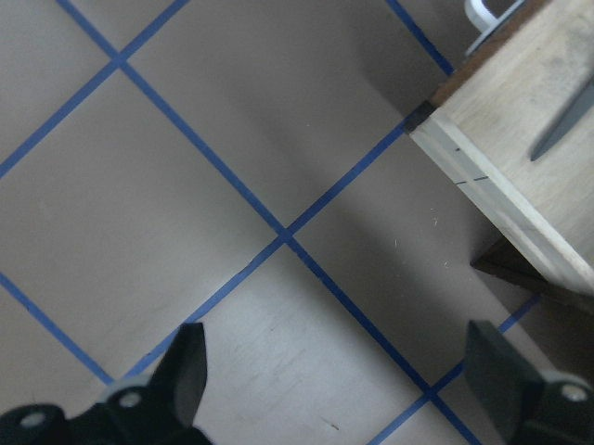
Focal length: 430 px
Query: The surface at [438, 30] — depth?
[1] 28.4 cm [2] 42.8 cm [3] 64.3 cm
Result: 2
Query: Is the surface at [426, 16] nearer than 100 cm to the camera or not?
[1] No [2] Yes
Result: 2
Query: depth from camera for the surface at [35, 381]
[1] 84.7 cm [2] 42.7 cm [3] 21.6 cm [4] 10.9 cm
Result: 2
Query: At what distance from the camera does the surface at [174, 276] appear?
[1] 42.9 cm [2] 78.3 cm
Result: 1
